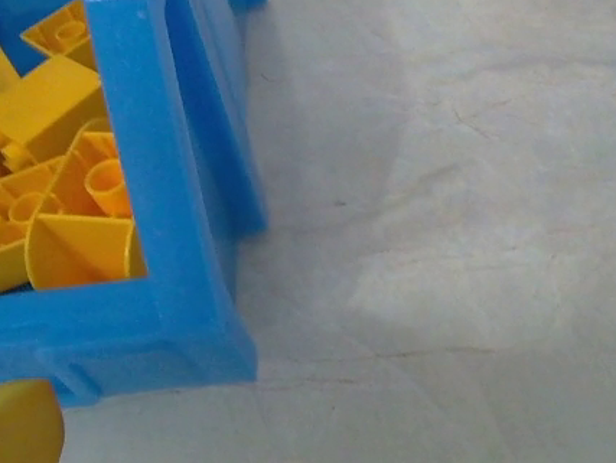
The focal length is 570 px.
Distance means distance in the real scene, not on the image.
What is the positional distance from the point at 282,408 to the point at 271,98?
0.129 metres

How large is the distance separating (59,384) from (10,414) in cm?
6.2

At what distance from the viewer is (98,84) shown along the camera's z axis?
204mm

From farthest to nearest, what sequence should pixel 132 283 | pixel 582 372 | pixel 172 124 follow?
pixel 582 372 > pixel 132 283 > pixel 172 124

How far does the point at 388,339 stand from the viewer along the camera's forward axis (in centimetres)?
17.0

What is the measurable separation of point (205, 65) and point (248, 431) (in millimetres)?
100

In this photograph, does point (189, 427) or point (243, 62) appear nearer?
point (189, 427)

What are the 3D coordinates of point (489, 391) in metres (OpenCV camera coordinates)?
(0.050, 0.044, 0.157)

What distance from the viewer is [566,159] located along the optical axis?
0.645ft

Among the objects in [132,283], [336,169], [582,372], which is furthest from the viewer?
[336,169]

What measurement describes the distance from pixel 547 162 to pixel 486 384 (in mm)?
85

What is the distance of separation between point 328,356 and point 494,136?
4.07 inches

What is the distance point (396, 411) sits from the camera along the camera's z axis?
0.158 m

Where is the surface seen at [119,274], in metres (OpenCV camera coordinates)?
(-0.054, 0.012, 0.166)

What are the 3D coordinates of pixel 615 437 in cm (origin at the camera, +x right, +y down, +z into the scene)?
(7.9, 5.3, 14.5)

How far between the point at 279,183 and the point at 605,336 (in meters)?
0.118

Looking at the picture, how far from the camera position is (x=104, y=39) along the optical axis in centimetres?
9.6

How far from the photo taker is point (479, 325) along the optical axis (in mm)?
168

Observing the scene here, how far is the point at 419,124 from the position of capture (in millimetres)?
216

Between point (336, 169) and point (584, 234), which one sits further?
point (336, 169)

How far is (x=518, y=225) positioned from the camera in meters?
0.185

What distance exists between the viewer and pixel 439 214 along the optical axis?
0.192 meters
